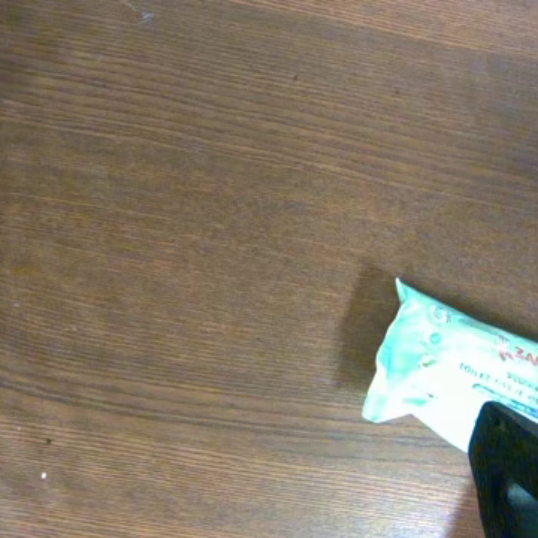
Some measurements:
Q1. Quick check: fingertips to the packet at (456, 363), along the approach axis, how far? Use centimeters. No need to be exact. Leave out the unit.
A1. 14

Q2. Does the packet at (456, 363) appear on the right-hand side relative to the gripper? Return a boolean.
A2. true

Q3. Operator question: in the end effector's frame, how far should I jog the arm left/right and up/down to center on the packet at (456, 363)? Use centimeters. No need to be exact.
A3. right by 14, down by 9

